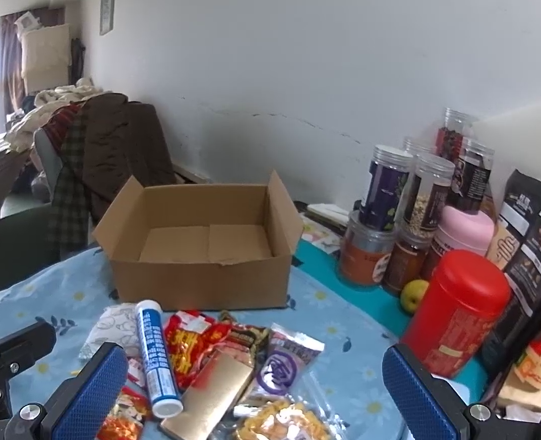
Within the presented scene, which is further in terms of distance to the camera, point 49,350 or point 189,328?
point 189,328

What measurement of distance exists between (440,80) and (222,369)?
577 mm

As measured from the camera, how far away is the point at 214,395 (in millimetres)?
254

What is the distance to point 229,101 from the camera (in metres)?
0.928

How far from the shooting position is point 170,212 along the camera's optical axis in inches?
22.52

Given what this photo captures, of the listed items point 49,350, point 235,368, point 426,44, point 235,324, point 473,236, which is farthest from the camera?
point 426,44

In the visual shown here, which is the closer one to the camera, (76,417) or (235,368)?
(76,417)

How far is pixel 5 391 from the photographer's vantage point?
0.073 meters

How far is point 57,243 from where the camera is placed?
0.765 m

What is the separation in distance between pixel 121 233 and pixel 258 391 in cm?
28.3

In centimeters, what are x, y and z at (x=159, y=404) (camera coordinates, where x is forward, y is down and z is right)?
(21.8, 15.6, -9.5)

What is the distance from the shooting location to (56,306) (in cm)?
36.1

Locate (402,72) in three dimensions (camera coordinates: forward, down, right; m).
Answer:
(0.522, -0.294, 0.258)

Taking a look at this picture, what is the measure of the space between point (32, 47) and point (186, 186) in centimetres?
286.2

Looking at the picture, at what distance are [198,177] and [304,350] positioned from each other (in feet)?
3.073

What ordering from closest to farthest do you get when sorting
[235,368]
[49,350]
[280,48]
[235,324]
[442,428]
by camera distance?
1. [442,428]
2. [49,350]
3. [235,368]
4. [235,324]
5. [280,48]

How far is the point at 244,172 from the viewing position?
3.157 feet

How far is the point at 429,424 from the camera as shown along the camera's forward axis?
0.065 metres

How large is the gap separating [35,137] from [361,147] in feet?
2.975

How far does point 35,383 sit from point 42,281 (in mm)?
187

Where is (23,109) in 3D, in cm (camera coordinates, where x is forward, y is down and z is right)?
(174.1, -93.1, -188.1)

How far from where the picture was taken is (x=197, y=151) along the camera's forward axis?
44.77 inches

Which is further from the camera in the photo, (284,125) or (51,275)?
(284,125)
